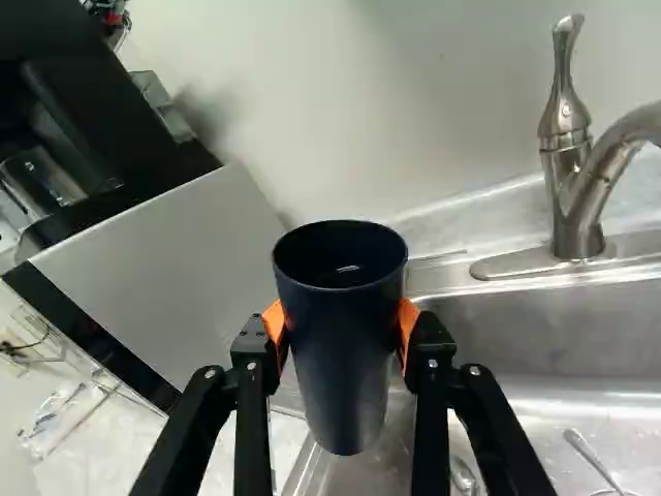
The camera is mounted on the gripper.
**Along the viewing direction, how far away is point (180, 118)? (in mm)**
471 millimetres

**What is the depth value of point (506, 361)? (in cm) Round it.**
40 centimetres

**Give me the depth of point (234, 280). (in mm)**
432 millimetres

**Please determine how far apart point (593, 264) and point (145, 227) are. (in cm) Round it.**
59 centimetres

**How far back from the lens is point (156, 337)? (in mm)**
327 millimetres

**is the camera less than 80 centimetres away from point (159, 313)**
Yes

